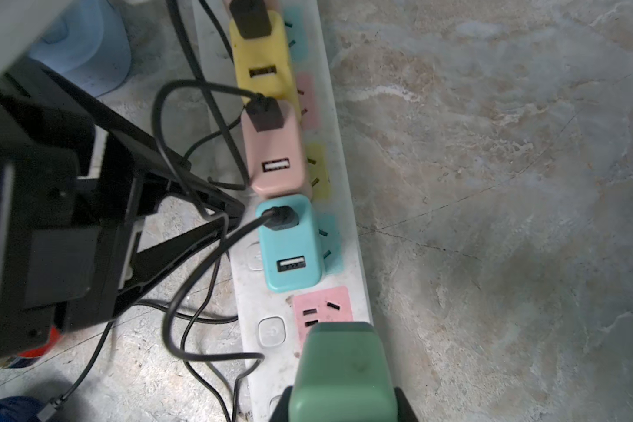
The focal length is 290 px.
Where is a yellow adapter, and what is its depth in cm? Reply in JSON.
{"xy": [262, 55], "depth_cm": 13.5}
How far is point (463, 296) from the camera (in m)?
0.212
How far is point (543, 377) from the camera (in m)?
0.211
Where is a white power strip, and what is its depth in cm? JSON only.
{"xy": [276, 316], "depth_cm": 17.2}
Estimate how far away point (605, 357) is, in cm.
21.5
